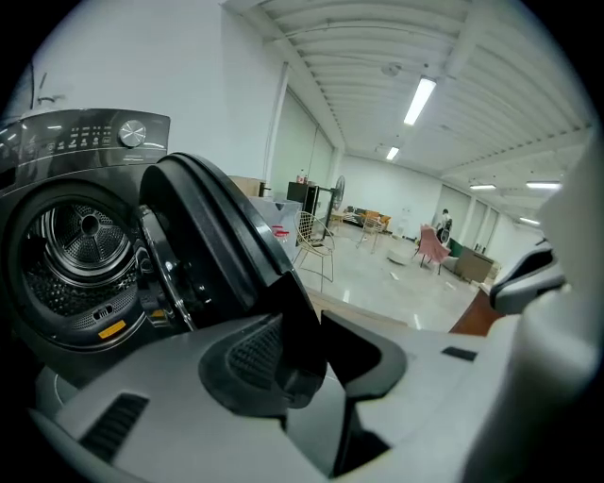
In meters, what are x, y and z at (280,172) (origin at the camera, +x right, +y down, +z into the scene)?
(-0.354, -1.175, 2.258)

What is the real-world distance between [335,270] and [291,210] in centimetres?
108.1

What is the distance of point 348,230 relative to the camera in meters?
4.35

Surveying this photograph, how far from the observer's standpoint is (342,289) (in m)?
1.61

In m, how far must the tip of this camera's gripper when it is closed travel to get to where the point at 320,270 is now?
1.88

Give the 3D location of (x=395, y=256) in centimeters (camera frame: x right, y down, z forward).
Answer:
(195.3, 30.7, 263.5)

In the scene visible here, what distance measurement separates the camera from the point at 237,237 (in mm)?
84

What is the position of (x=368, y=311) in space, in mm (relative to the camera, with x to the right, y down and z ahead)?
(627, 663, 1187)

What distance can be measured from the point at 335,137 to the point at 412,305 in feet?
15.71

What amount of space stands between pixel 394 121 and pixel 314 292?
3794 millimetres

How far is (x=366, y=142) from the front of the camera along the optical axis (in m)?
3.93

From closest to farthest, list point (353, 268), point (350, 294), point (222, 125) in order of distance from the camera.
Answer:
point (222, 125) → point (350, 294) → point (353, 268)

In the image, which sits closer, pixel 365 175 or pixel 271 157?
pixel 271 157

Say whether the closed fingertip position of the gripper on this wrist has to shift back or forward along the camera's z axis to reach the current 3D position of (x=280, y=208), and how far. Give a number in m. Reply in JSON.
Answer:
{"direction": "forward", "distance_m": 1.209}

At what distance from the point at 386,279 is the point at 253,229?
240.9 cm

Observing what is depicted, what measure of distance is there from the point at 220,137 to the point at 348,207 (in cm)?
539.9

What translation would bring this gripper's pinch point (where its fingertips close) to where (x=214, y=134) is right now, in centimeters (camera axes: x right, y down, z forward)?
(-76.7, -99.0, 84.5)

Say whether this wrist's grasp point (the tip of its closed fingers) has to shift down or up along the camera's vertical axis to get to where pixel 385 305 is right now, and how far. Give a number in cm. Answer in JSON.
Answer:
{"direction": "down", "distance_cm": 69.7}

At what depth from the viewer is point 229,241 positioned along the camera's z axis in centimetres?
8.3

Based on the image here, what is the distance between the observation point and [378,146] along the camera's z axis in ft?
12.71

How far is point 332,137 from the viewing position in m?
3.80

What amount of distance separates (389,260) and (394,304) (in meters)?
1.48

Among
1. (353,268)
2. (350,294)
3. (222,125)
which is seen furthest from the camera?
(353,268)

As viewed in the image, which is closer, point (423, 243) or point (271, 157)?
point (271, 157)

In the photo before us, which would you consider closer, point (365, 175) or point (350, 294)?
point (350, 294)

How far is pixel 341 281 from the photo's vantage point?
1.76m

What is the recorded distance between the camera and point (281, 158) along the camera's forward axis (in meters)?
2.14
